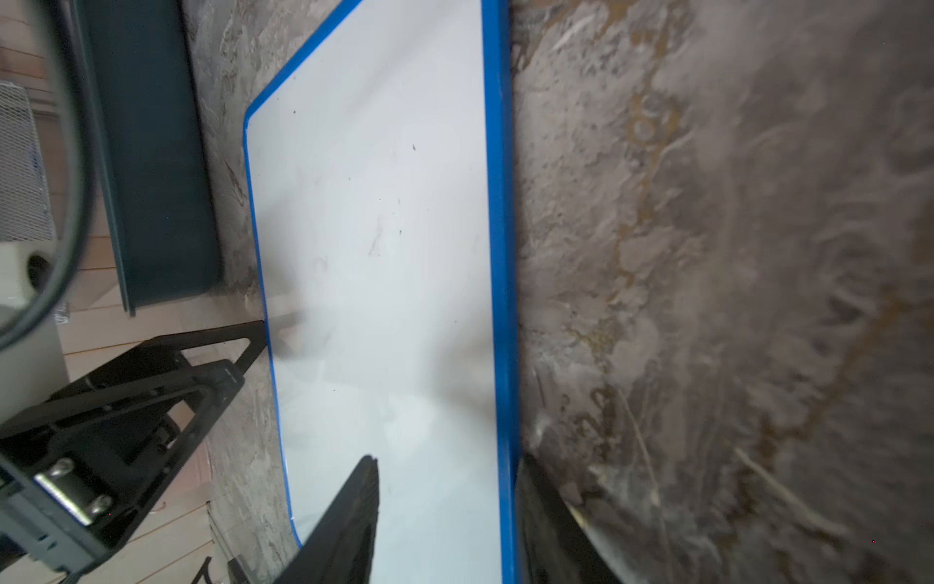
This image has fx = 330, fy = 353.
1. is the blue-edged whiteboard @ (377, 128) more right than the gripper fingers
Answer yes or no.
No.
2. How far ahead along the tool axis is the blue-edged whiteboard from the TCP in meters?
About 0.070 m.
